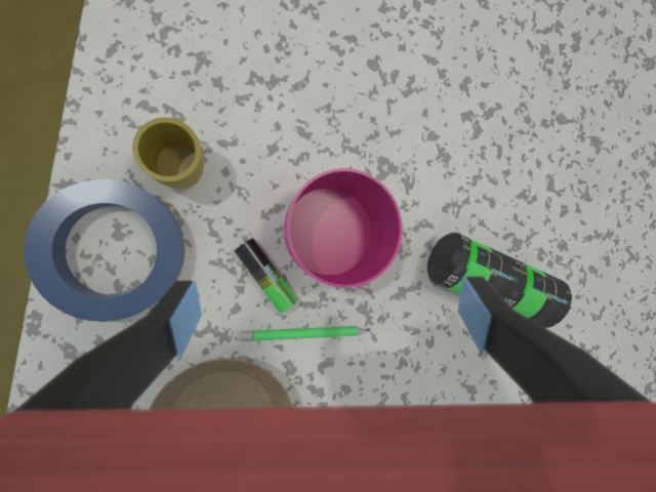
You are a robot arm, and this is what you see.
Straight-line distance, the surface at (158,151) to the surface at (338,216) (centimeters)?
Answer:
17
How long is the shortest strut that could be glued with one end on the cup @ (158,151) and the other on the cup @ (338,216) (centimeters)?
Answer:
8
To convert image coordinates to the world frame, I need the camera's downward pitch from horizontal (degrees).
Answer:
77
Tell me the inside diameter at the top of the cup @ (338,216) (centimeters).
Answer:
9
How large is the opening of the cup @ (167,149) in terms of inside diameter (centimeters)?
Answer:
4
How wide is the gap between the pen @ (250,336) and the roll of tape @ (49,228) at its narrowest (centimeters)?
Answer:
7
